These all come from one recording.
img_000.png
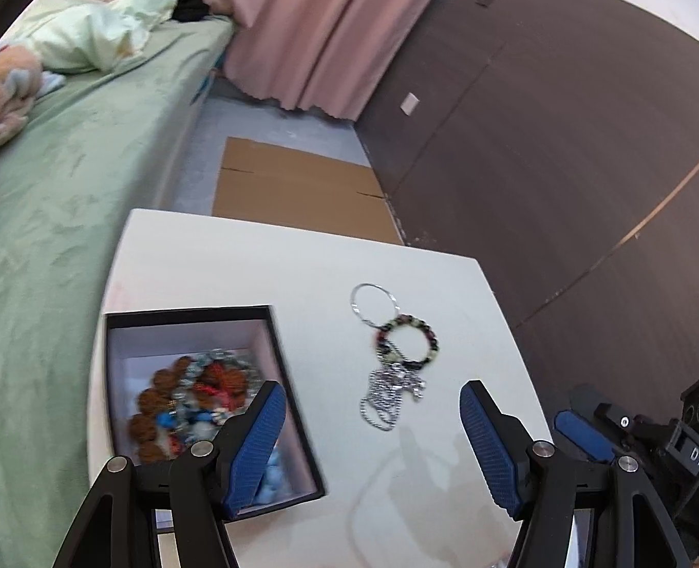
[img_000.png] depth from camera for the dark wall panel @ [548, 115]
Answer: Approx. 0.627 m
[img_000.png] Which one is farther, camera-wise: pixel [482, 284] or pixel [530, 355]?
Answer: Pixel [530, 355]
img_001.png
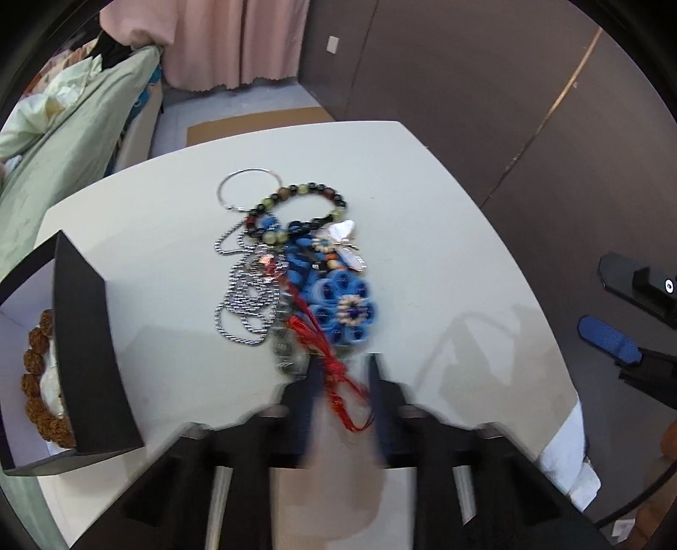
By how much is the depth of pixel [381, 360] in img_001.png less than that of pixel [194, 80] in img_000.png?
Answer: 0.409 m
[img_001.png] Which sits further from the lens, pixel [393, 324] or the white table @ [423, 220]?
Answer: The white table @ [423, 220]
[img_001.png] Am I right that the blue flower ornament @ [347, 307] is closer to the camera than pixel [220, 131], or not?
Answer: Yes
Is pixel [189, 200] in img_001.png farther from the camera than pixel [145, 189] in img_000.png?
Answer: No
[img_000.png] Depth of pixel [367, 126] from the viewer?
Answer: Approx. 1.497 m
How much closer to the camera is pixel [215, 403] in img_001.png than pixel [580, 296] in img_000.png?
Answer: 0.447 m
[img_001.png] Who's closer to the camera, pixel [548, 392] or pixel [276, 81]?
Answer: Pixel [548, 392]
